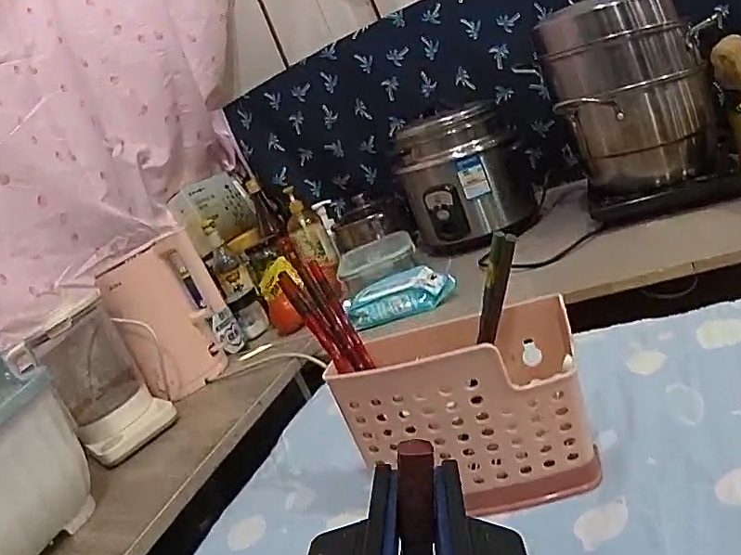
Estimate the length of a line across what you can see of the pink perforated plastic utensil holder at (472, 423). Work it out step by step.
Physical size ≈ 18.1 cm
Edges: (353, 437), (579, 378)
Apparent size = sqrt((579 - 353)^2 + (437 - 378)^2) = 234 px
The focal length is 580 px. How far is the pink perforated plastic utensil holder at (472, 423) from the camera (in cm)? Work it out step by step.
Depth = focal length * physical size / apparent size = 580 * 18.1 / 234 = 44.9 cm
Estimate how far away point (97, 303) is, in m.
0.762
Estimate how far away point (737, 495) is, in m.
0.356
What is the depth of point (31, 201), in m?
0.828
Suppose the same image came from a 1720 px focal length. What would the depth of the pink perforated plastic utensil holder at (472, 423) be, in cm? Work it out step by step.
Depth = focal length * physical size / apparent size = 1720 * 18.1 / 234 = 133.0 cm
